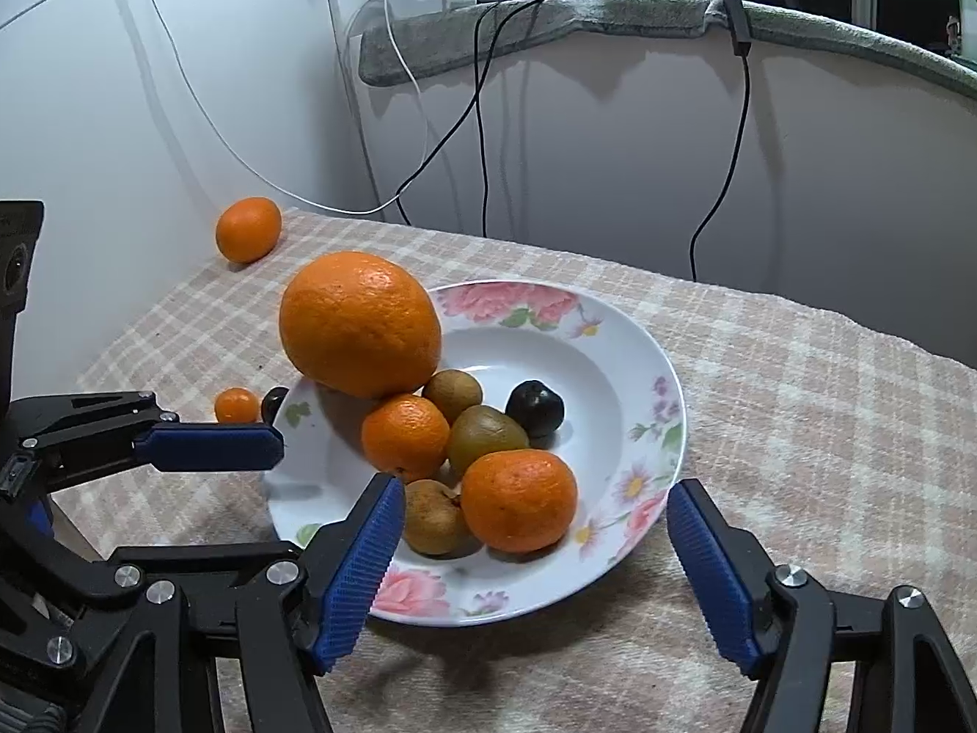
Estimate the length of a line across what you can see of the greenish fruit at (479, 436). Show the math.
True size ≈ 2.9 cm
Edge pixels: (446, 451), (514, 421)
Size in the image = sqrt((514 - 446)^2 + (451 - 421)^2) = 74 px
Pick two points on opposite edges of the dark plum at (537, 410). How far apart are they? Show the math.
True size ≈ 2.6 cm
Edge pixels: (515, 387), (556, 430)
Size in the image = sqrt((556 - 515)^2 + (430 - 387)^2) = 59 px
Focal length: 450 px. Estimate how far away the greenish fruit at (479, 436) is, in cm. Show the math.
Depth = focal length * true size / size in the image = 450 * 2.9 / 74 = 17.6 cm
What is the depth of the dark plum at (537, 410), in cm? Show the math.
Depth = focal length * true size / size in the image = 450 * 2.6 / 59 = 19.8 cm
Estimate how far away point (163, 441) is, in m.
0.122
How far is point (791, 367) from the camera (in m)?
0.226
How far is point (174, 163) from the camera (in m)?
0.338
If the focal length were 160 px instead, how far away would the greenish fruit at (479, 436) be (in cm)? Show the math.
Depth = focal length * true size / size in the image = 160 * 2.9 / 74 = 6.3 cm
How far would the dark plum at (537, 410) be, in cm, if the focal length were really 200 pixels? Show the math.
Depth = focal length * true size / size in the image = 200 * 2.6 / 59 = 8.8 cm
